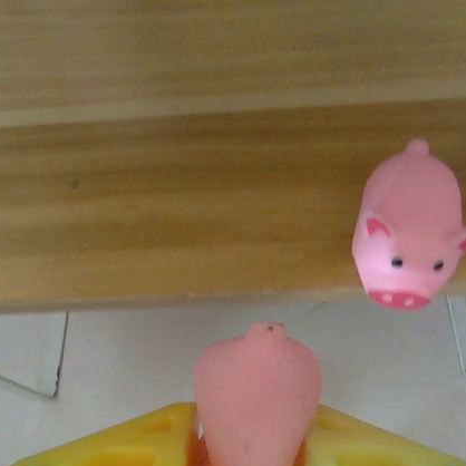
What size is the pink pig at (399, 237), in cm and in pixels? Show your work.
True size: about 3.9 cm
Edge pixels: (360, 277), (456, 181)
Size in the image = sqrt((456 - 360)^2 + (277 - 181)^2) = 136 px
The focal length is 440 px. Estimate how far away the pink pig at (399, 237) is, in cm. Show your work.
Depth = focal length * true size / size in the image = 440 * 3.9 / 136 = 12.6 cm
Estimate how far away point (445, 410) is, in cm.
27.4
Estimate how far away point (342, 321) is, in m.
0.303
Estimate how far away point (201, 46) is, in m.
0.193
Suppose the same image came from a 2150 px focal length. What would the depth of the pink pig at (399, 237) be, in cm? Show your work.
Depth = focal length * true size / size in the image = 2150 * 3.9 / 136 = 61.7 cm
